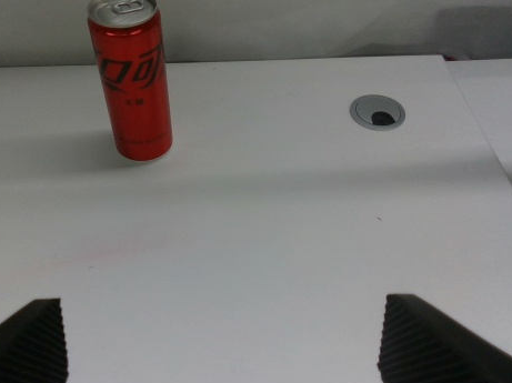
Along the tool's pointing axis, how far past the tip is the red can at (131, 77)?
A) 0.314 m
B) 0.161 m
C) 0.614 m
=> A) 0.314 m
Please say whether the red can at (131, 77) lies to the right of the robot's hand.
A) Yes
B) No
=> B) No
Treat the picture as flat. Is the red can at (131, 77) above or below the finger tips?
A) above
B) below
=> A) above
